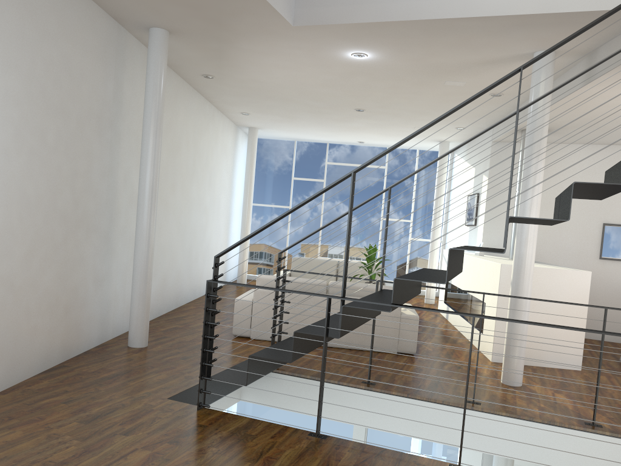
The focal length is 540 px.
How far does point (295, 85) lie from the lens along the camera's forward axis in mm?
5364

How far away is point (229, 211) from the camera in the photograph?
8.06m

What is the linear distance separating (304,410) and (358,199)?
571cm

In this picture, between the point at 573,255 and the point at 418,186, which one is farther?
the point at 418,186

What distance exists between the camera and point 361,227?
9.06 m

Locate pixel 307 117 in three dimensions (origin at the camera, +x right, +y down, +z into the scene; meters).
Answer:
(-0.04, -1.67, 6.94)

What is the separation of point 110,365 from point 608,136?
520cm

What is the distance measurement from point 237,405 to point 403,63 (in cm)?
670

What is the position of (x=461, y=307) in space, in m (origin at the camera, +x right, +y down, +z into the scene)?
(1.69, 0.67, 5.99)

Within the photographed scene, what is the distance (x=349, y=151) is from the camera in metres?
9.02

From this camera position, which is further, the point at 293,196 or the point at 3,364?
the point at 293,196

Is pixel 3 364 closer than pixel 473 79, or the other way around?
pixel 3 364

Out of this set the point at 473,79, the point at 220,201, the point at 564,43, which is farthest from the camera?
the point at 220,201

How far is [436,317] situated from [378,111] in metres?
2.63

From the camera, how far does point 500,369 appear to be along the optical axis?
172 inches

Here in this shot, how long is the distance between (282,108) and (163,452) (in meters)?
4.89

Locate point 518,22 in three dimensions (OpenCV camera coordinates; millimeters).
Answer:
(1288, -1394, 3334)

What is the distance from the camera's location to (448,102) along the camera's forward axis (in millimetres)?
5518

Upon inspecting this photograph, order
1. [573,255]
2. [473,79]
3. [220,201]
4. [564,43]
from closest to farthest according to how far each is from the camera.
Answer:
1. [564,43]
2. [473,79]
3. [573,255]
4. [220,201]

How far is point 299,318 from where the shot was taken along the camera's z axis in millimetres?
4649

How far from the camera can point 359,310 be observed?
301 centimetres

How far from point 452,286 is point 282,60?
11.5ft

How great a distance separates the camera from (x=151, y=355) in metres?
3.91
